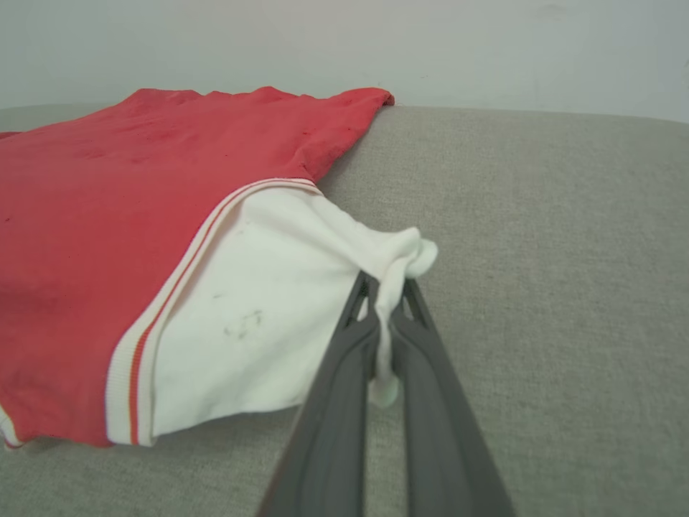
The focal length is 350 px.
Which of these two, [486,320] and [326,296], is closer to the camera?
[326,296]

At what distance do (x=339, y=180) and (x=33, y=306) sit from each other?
201 mm

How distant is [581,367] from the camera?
0.156 metres

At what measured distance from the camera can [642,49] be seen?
1.325 ft

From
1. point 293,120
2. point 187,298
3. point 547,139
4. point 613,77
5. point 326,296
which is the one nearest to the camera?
point 326,296

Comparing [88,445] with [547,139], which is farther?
[547,139]

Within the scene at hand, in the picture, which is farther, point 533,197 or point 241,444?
point 533,197

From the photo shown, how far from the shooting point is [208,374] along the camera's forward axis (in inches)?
5.72

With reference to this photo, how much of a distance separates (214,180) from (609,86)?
0.528m

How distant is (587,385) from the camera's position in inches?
5.93

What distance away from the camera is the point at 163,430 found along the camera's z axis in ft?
0.482

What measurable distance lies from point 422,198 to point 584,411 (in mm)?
160

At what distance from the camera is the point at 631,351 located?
0.157 meters

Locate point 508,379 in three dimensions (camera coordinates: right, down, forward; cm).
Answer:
(7.6, 5.7, 15.7)

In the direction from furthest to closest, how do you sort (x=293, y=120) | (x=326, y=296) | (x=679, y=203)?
1. (x=293, y=120)
2. (x=679, y=203)
3. (x=326, y=296)

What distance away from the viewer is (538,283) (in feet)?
0.620

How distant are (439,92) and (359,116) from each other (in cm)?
24.0

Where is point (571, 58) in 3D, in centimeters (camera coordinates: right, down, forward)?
(30.7, -27.2, 43.7)

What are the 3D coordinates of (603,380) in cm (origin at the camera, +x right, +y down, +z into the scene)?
(12.1, 5.7, 15.1)

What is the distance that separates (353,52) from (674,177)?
43.9 cm

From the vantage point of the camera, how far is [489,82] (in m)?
0.488

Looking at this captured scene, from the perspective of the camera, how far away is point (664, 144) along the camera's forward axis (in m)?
0.283
